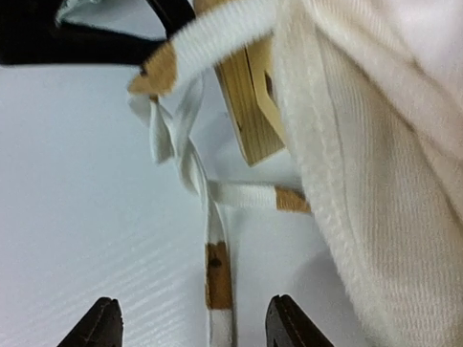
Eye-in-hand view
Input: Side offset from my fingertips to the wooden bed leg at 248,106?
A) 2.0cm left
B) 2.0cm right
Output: B) 2.0cm right
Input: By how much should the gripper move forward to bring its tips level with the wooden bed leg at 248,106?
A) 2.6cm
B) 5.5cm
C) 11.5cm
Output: B) 5.5cm
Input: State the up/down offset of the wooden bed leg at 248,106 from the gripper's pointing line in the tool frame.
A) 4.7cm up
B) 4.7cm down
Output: A) 4.7cm up
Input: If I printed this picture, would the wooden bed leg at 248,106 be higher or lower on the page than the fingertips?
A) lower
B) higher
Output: B) higher
